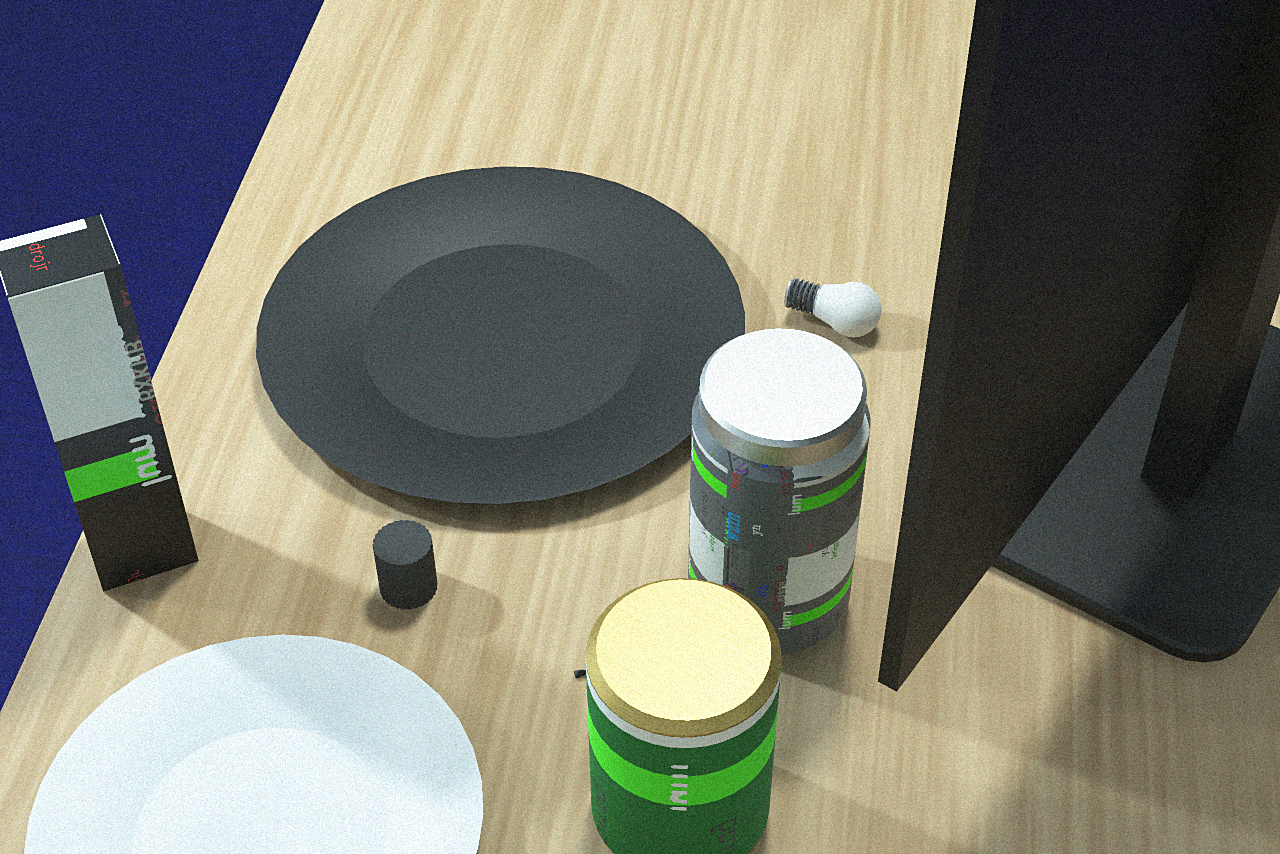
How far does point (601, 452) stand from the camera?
93.2 cm

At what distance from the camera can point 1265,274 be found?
32.47 inches

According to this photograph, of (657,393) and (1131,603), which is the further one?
(657,393)

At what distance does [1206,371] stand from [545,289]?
347mm

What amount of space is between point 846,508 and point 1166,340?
270 mm

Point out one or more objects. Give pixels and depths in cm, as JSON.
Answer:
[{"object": "jar", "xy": [780, 478], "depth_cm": 77.4}, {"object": "can", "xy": [682, 719], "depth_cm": 70.7}]

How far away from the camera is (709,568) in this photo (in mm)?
834

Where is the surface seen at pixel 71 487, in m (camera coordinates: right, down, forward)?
(-0.246, 0.026, 0.837)

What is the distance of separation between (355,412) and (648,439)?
146 millimetres

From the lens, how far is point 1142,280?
0.755 metres

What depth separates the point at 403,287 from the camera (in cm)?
102.6

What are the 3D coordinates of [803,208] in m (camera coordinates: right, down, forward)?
(0.091, -0.121, 1.075)

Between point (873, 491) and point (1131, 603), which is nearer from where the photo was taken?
point (1131, 603)

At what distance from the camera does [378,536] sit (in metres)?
0.870

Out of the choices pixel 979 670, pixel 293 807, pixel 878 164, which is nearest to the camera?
pixel 293 807

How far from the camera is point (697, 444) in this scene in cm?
79.4

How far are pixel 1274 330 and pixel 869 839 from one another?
373 mm

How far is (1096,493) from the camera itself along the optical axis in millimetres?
916
